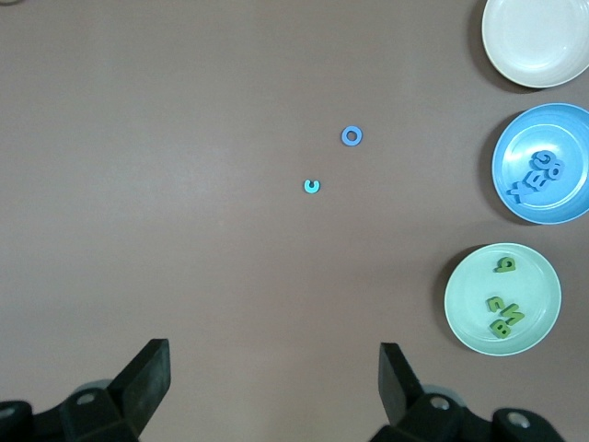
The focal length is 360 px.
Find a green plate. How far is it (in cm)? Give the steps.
Pixel: (502, 303)
Edge pixels: (444, 299), (560, 299)
Size in the image = 560 - 444 = 116 px
True size: about 19.6 cm
Depth = focal length * true size / size in the image = 360 * 19.6 / 116 = 60.8 cm
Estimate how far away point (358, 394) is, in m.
0.652
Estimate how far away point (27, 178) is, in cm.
62.8
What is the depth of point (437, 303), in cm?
63.2
